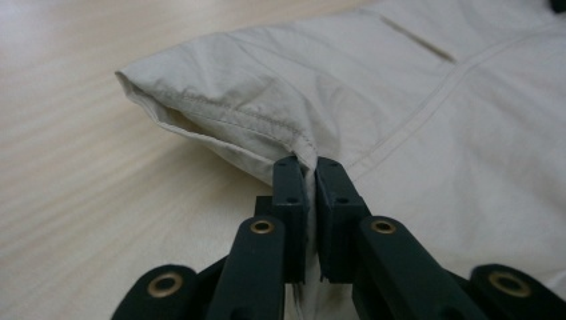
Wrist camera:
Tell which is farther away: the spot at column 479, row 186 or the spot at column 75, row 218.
the spot at column 479, row 186
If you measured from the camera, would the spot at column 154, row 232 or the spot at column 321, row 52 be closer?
the spot at column 154, row 232
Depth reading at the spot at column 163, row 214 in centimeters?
12.8 cm
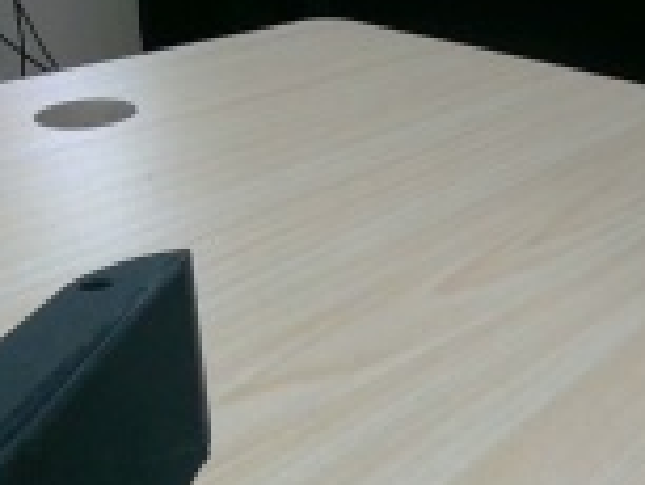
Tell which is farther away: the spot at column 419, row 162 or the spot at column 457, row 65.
the spot at column 457, row 65
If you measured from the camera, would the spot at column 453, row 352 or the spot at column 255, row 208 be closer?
the spot at column 453, row 352
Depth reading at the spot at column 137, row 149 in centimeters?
45.3 cm
